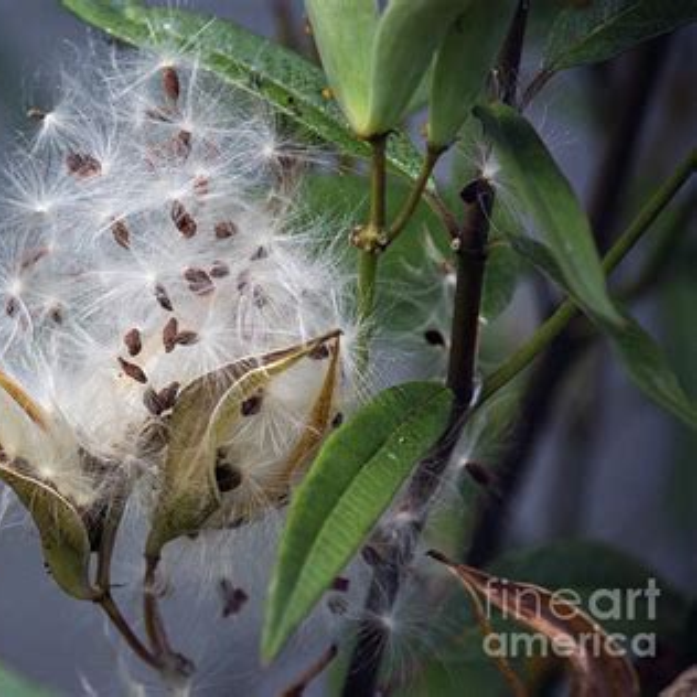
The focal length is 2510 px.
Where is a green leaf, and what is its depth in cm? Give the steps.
Pixel: (349, 497)
Endpoints: (263, 656), (424, 382)
Apparent size = sqrt((424 - 263)**2 + (656 - 382)**2) = 318 px
True size ~ 6.3 cm
Depth = focal length * true size / apparent size = 2510 * 6.3 / 318 = 49.7 cm
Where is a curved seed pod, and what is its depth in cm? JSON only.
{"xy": [23, 484], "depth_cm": 52.9}
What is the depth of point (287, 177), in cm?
57.3
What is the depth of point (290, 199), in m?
0.568
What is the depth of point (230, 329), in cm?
54.3
